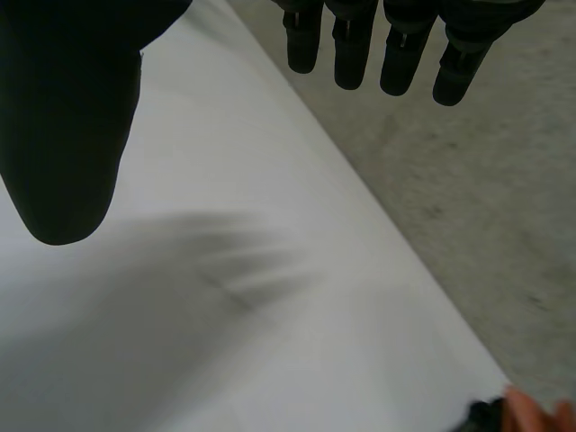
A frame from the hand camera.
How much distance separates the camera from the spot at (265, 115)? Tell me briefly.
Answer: The depth of the spot at (265, 115) is 0.510 m.
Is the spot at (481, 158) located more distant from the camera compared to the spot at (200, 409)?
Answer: yes
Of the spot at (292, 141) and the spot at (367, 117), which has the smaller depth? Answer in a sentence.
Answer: Between the spot at (367, 117) and the spot at (292, 141), the nearer to the camera turns out to be the spot at (292, 141).
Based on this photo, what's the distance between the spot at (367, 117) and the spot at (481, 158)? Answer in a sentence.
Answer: The distance of the spot at (367, 117) from the spot at (481, 158) is about 0.223 m.
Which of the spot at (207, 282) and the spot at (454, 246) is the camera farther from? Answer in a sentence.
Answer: Of the spot at (207, 282) and the spot at (454, 246), the one farther from the camera is the spot at (454, 246).
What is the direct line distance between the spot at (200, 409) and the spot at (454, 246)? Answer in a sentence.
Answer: The Euclidean distance from the spot at (200, 409) to the spot at (454, 246) measures 0.568 m.
